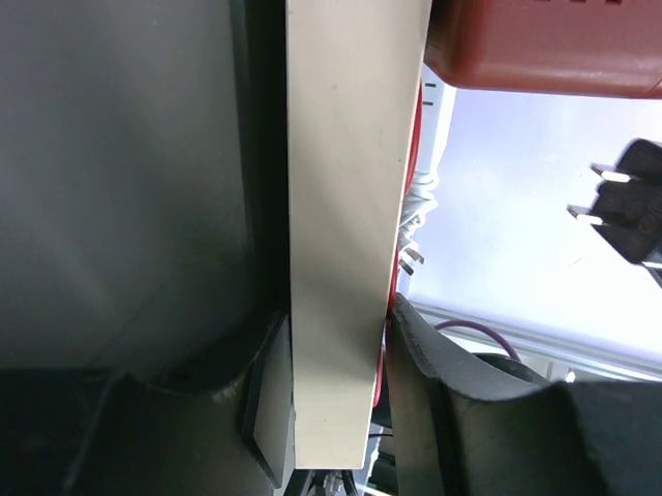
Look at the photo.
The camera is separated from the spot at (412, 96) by 3.4 in.
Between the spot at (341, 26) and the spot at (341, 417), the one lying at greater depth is the spot at (341, 417).
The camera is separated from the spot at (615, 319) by 24.1 in.
